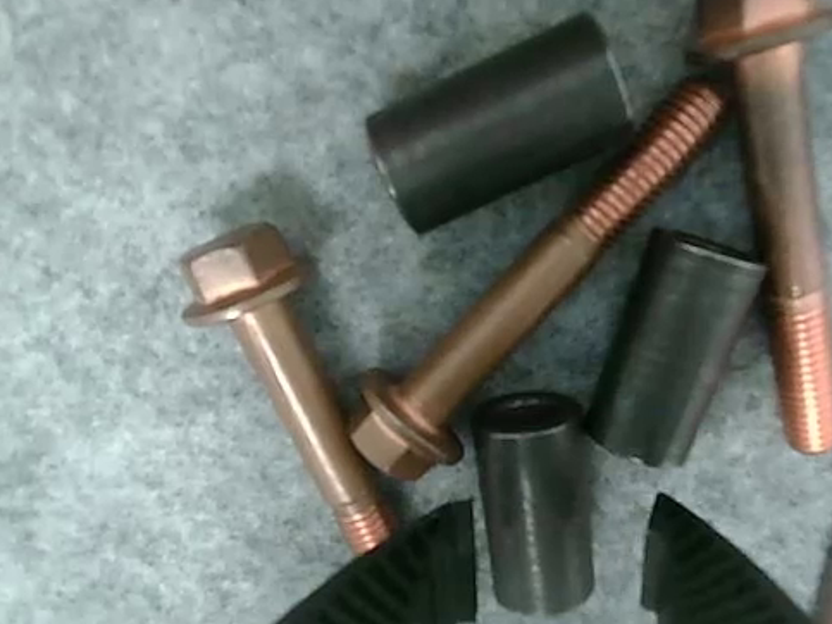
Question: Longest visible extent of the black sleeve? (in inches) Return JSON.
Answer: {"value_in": 1.5}

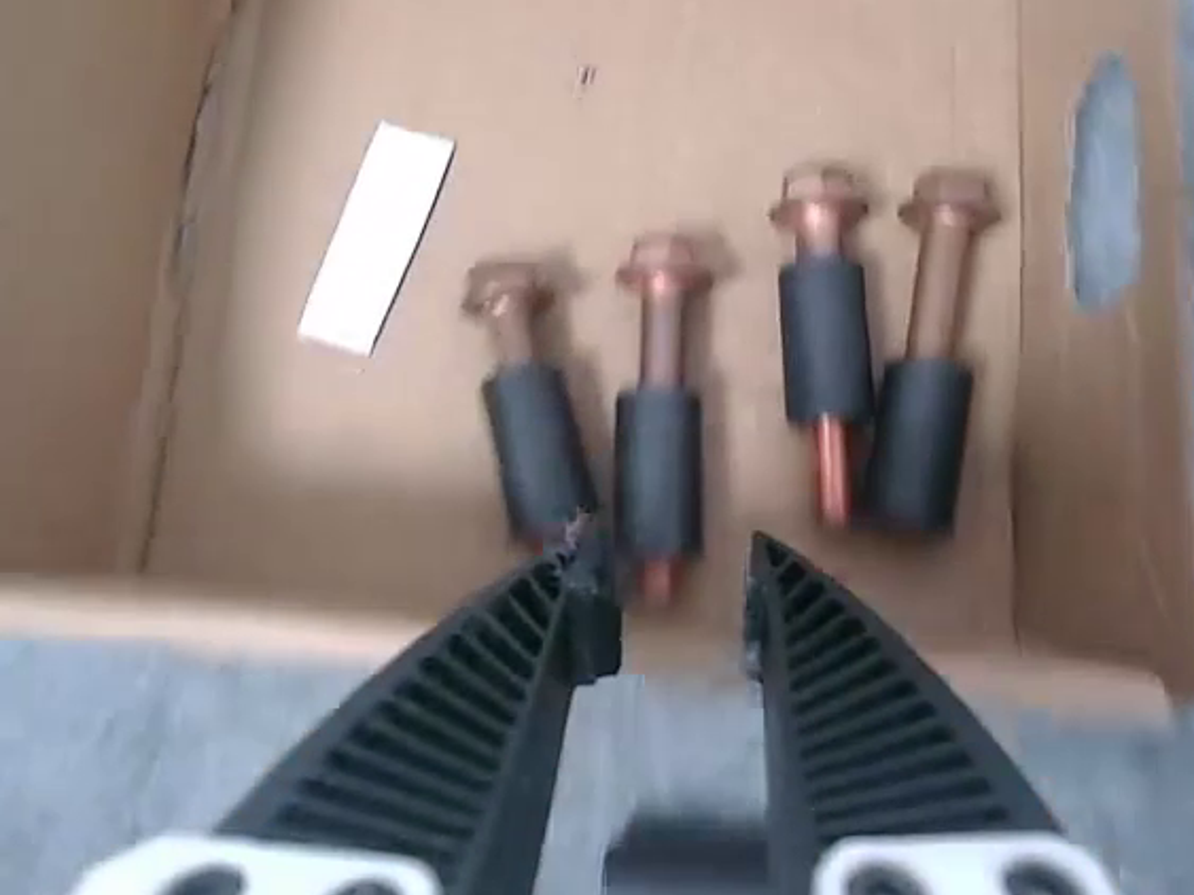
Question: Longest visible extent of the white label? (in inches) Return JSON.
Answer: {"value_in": 2.1}

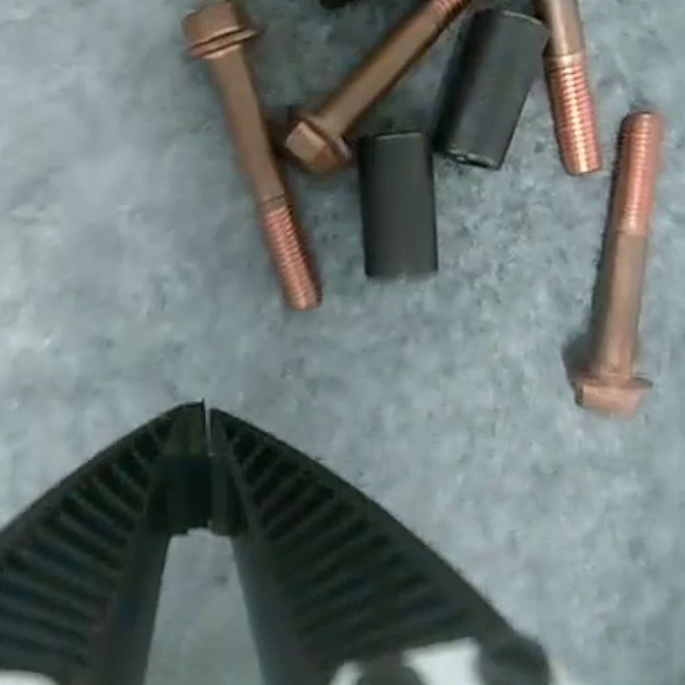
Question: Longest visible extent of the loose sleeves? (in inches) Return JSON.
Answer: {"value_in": 1.4}

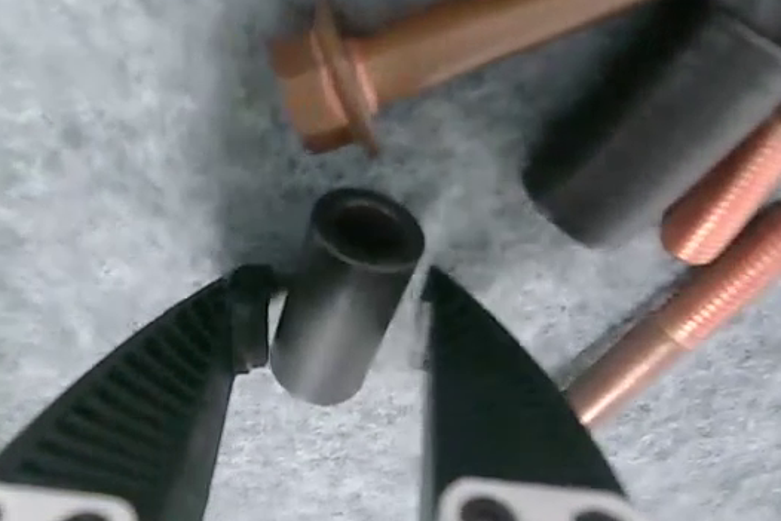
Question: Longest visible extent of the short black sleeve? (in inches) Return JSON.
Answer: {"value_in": 1.5}

